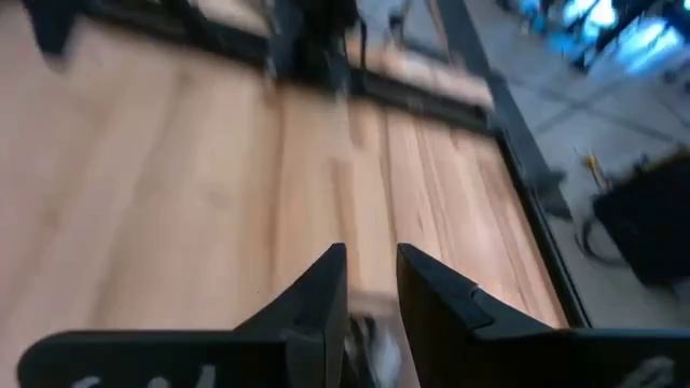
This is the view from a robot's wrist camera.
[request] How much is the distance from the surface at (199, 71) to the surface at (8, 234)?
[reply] Roughly 28 cm in a straight line.
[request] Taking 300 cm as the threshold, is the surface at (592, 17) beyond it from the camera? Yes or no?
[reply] yes
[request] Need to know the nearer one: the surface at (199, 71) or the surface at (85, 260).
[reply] the surface at (85, 260)
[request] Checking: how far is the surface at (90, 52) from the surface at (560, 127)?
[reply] Around 335 cm, point to point.
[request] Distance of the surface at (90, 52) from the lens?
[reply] 41 cm from the camera.
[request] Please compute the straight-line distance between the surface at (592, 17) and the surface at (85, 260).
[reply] Somewhere around 536 cm.
